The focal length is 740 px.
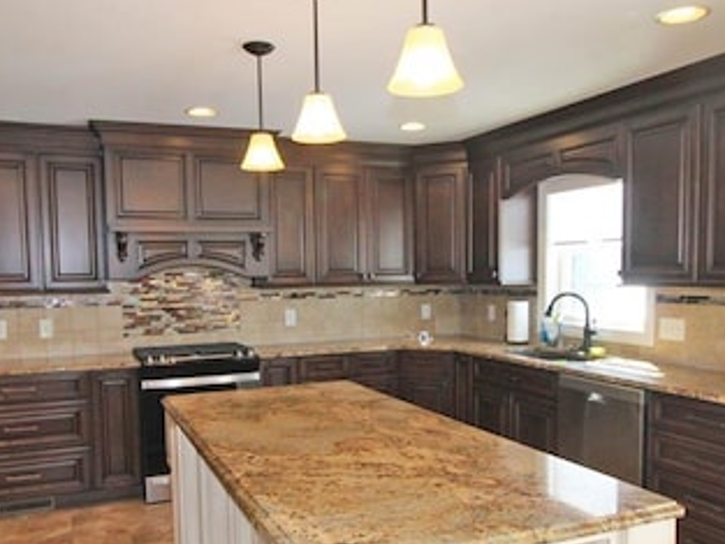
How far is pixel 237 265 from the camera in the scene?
505 centimetres

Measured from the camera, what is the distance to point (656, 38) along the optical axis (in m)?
3.17

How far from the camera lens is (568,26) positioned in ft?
9.86

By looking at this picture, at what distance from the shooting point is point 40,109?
425 centimetres

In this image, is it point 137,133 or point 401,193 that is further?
point 401,193

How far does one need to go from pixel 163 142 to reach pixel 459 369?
2.49 meters

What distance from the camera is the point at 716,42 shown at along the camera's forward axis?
10.7 feet

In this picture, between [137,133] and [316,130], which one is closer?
[316,130]

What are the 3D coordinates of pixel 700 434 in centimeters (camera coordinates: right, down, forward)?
(147, 71, 319)

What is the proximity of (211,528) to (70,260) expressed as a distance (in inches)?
92.6

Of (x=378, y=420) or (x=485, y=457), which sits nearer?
(x=485, y=457)

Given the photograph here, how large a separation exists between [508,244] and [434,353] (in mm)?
918

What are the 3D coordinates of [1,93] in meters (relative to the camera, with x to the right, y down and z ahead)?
(-1.88, -0.91, 3.86)

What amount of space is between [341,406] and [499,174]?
2.85 meters

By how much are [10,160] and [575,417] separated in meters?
3.69

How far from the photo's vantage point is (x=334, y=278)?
5.39 m

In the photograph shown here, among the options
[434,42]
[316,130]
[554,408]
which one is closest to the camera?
[434,42]

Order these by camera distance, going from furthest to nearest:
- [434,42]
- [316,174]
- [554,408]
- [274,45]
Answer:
[316,174], [554,408], [274,45], [434,42]

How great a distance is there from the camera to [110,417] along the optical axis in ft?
14.7

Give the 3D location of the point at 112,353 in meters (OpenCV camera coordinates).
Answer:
(-1.71, 0.56, 4.94)

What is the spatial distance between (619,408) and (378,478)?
2.10 meters

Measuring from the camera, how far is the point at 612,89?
4057 mm

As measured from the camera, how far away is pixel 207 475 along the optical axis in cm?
302
